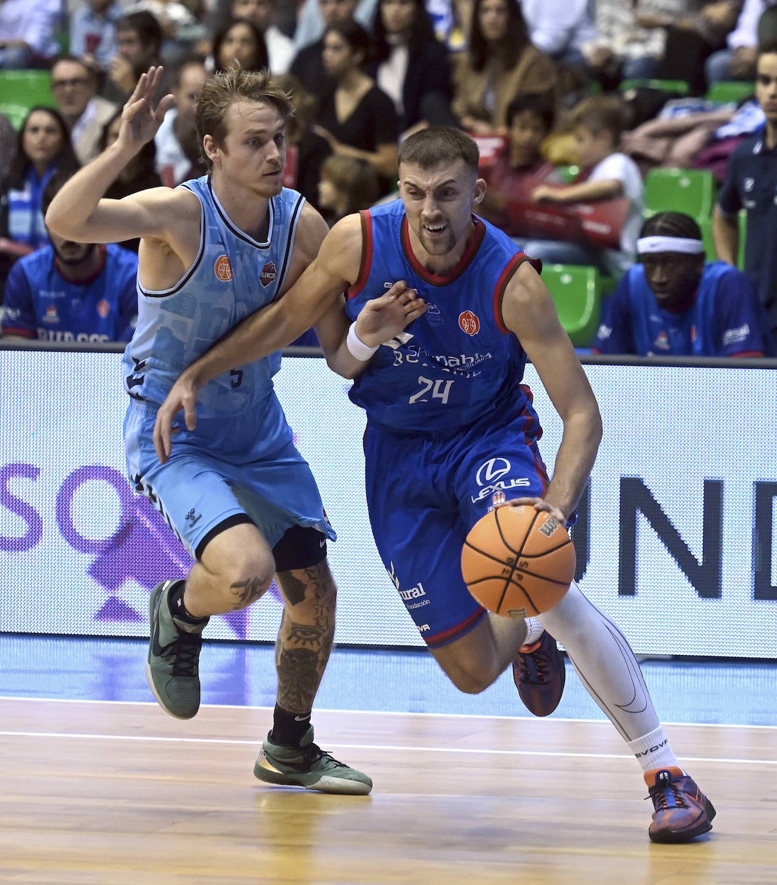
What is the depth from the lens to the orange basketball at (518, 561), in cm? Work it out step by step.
Edges: (460, 561), (576, 561)
True size across the view: about 28.8 cm
Apparent size = 576 - 460 = 116 px
Focal length: about 2800 px
Distance from the camera = focal length * true size / apparent size = 2800 * 28.8 / 116 = 695.2 cm
